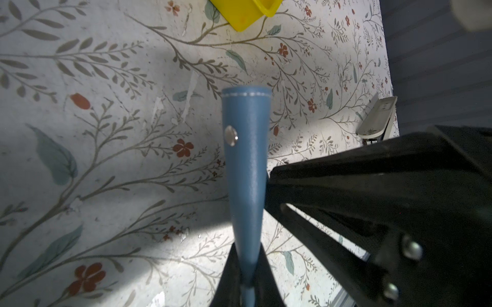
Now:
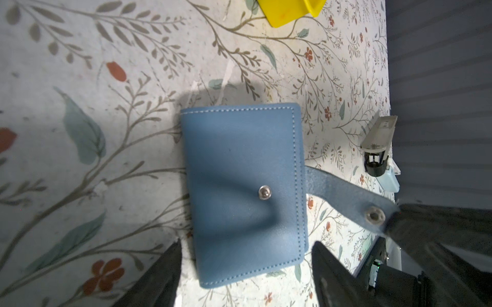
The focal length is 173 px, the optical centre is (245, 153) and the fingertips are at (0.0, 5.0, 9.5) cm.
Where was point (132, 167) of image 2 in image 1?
[104, 182]
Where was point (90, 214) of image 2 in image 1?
[69, 226]
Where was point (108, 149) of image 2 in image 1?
[80, 169]
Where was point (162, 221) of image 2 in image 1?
[137, 227]
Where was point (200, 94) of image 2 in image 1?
[164, 108]
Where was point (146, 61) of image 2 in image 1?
[108, 87]
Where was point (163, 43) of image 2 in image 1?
[123, 68]
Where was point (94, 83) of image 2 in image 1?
[60, 115]
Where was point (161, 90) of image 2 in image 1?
[125, 111]
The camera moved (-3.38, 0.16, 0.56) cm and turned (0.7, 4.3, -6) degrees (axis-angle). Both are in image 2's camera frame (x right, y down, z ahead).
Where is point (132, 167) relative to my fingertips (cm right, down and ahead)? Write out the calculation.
In image 1: (104, 182)
Lens distortion: small
Without the rotation = (104, 182) rotated by (-0.7, -4.3, 6) degrees = (78, 170)
Parallax in x = 78 - 132 = -54 px
Pixels from centre = 78 - 245 = -167 px
Depth = (focal length * move right - pixels from centre * move ahead) / parallax = (173 * (-3.38) - (-167) * 0.56) / (-54) = (-584.74 - (-93.52)) / (-54) = -491.22 / (-54) = 9.1 cm
Right of the camera = (x - centre x) * depth / focal length = (132 - 245) * 9.1 / 173 = -5.9 cm
Down from the camera = (y - centre y) * depth / focal length = (167 - 153) * 9.1 / 173 = 0.7 cm
From the fingertips = (right, down, depth) - fingertips = (-5.9, 0.7, 9.1) - (0.0, 5.0, 9.5) = (-5.9, -4.3, -0.4) cm
Between the fingers? no
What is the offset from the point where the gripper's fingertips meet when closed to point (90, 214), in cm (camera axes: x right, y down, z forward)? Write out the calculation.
In image 1: (69, 226)
Lens distortion: small
Without the rotation = (69, 226) rotated by (-0.7, -4.3, 6) degrees = (32, 214)
Parallax in x = 32 - 90 = -58 px
Pixels from centre = 32 - 245 = -213 px
Depth = (focal length * move right - pixels from centre * move ahead) / parallax = (173 * (-3.38) - (-213) * 0.56) / (-58) = (-584.74 - (-119.28)) / (-58) = -465.46 / (-58) = 8.0 cm
Right of the camera = (x - centre x) * depth / focal length = (90 - 245) * 8.0 / 173 = -7.2 cm
Down from the camera = (y - centre y) * depth / focal length = (214 - 153) * 8.0 / 173 = 2.8 cm
From the fingertips = (right, down, depth) - fingertips = (-7.2, 2.8, 8.0) - (0.0, 5.0, 9.5) = (-7.2, -2.2, -1.5) cm
Between the fingers? no
